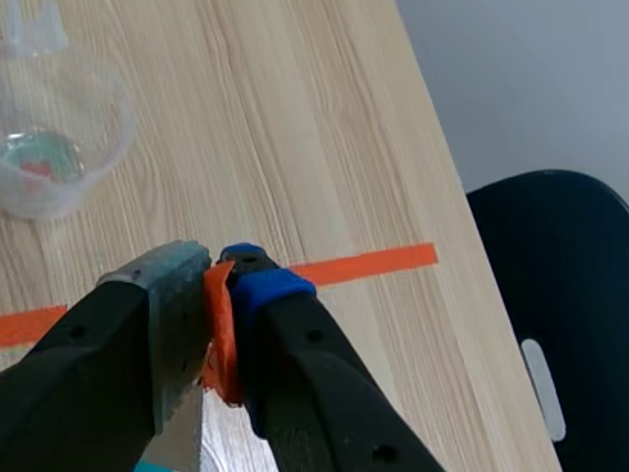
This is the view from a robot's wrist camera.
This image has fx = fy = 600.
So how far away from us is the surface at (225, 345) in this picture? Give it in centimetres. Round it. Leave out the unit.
11

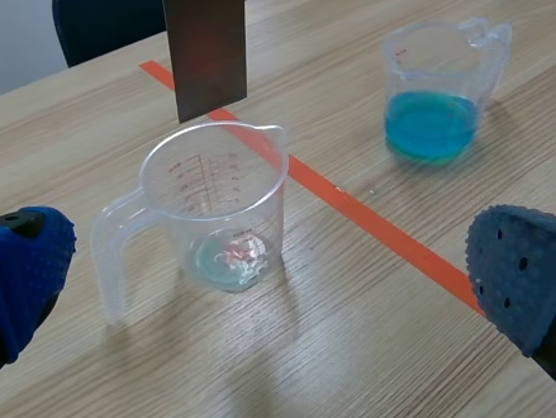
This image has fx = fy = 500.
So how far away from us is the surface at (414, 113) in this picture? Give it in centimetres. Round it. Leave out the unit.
41

